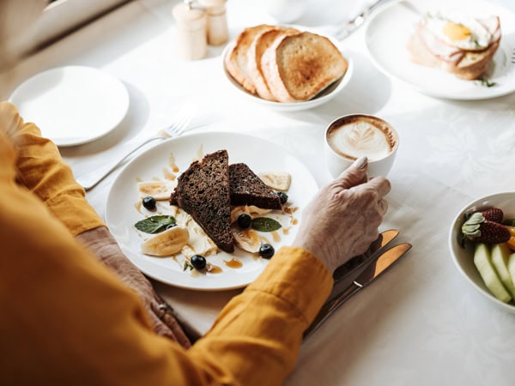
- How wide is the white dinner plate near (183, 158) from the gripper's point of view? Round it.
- 26cm
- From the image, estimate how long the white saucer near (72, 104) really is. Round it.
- 17cm
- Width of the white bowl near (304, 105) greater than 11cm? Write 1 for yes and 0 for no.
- 1
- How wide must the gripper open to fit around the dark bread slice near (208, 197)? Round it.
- 7cm
